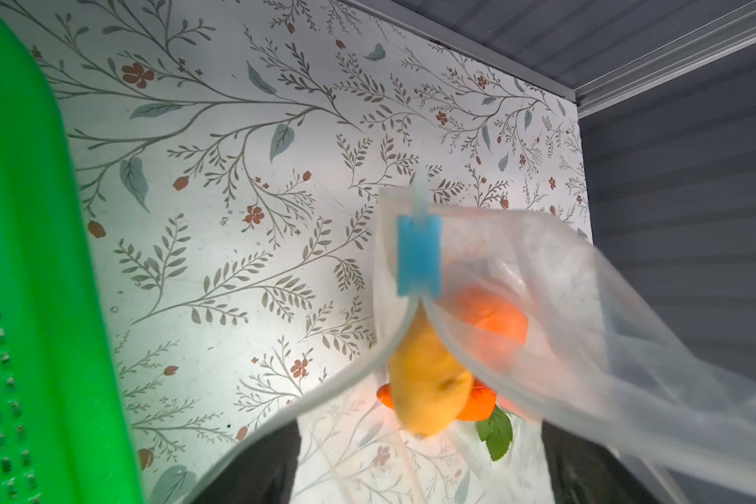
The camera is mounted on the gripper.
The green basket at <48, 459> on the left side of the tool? Yep
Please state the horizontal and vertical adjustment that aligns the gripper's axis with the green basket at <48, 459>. The gripper should go 5.2 inches left and 1.2 inches down.
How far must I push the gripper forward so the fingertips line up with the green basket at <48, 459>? 0.4 inches from the fingertips.
